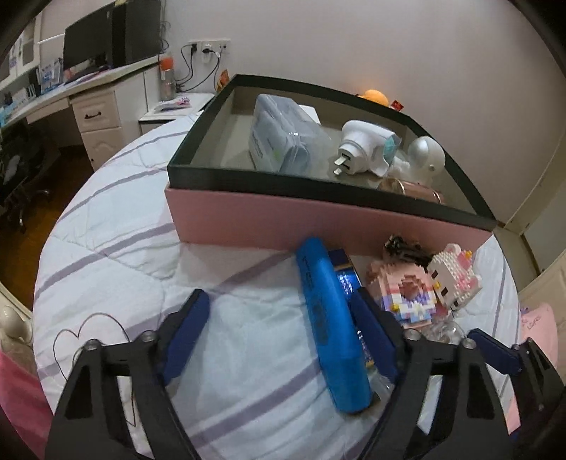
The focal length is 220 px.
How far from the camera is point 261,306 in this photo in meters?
0.119

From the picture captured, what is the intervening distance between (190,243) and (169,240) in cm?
1.5

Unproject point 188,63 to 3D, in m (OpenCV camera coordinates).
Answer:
(-0.510, -0.974, 0.892)

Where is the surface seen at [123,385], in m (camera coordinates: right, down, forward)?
(-0.082, 0.081, 0.071)

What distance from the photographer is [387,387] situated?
0.091 m

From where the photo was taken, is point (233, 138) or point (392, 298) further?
point (233, 138)

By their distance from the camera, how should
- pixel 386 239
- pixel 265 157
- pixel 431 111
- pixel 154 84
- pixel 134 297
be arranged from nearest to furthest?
pixel 134 297, pixel 386 239, pixel 265 157, pixel 154 84, pixel 431 111

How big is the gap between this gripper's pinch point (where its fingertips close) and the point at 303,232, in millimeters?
38

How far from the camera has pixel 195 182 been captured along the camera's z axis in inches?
4.04

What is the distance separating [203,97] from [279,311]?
4.132 ft

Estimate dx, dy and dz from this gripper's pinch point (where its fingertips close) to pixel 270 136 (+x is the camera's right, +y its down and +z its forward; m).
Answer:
(-0.005, -0.107, 0.021)

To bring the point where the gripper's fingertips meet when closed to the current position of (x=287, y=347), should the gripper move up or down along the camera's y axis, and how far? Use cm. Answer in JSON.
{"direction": "down", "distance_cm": 2.7}

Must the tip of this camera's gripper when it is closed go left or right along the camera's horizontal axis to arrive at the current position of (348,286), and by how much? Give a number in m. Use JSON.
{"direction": "right", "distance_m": 0.043}

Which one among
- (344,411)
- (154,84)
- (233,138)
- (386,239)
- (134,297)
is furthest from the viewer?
(154,84)

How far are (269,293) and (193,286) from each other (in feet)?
0.147

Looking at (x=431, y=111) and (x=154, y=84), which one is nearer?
(x=154, y=84)

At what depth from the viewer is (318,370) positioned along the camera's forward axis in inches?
3.92

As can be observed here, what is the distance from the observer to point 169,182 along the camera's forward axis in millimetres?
102

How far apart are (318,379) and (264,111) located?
18.7 centimetres

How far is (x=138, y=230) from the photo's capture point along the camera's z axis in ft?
0.436

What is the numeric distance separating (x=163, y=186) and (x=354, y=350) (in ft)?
0.590

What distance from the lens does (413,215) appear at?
0.122 metres

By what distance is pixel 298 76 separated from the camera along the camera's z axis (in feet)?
3.264

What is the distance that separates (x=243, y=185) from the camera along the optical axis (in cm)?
10.6

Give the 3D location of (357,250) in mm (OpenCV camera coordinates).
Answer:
(57, 12, 147)
